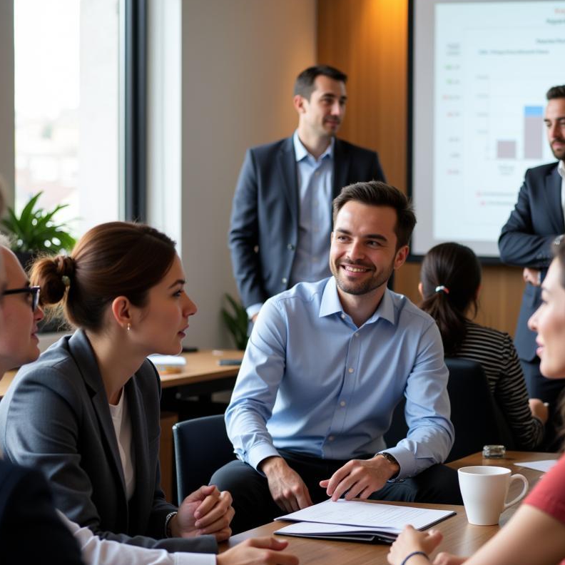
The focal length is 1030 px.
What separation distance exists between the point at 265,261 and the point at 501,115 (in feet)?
6.75

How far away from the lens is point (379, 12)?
6506mm

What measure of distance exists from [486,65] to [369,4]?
2.98 ft

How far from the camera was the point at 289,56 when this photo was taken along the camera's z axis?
6.45 meters

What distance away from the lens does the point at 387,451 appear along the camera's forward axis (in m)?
2.51

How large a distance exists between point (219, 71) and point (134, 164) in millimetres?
750

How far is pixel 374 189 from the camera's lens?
3.02 meters

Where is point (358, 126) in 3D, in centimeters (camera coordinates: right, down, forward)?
(49, -100, 660)

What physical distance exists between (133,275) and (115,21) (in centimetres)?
365

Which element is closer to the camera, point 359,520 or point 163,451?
point 359,520

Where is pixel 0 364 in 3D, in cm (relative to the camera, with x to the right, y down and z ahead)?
(-56, 16, 204)

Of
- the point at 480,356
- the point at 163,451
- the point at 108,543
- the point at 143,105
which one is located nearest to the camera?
the point at 108,543

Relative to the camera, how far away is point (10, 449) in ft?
6.28

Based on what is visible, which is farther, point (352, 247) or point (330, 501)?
point (352, 247)

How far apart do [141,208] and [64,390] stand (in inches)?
147

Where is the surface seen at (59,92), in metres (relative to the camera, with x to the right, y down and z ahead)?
(-1.09, -0.93, 5.04)

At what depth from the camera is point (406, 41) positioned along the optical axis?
6427 mm

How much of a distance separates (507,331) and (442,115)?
4.51 feet

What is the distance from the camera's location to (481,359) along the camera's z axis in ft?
11.2

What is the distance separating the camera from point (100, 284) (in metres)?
2.12

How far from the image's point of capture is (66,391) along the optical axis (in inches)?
76.2

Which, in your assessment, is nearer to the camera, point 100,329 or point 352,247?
point 100,329

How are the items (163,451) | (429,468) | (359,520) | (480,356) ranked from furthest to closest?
(163,451) → (480,356) → (429,468) → (359,520)
